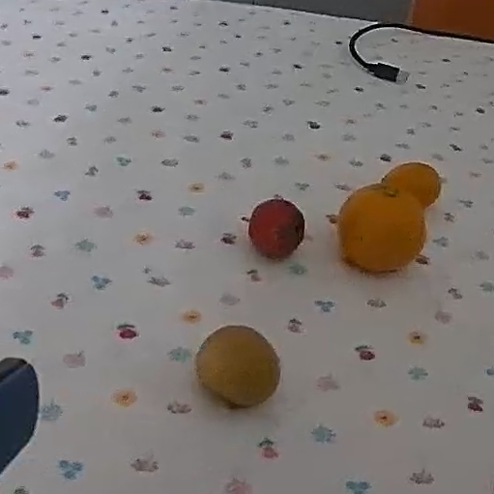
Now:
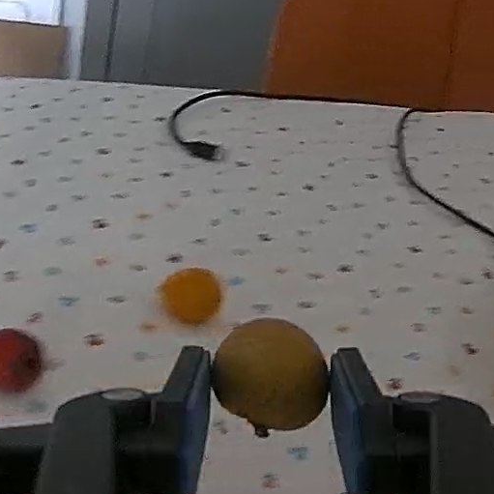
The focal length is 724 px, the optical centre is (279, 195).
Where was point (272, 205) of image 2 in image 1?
[454, 122]
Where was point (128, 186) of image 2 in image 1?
[327, 96]
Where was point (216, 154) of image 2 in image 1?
[397, 75]
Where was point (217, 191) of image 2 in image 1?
[405, 107]
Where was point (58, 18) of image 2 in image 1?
out of view
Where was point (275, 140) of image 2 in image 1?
[442, 69]
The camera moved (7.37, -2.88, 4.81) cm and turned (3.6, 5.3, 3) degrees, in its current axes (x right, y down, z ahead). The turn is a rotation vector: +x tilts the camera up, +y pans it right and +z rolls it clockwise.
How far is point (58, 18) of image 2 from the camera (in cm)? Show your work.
In image 1: out of view, so can't triangulate
Depth by eye ≈ 163.3 cm
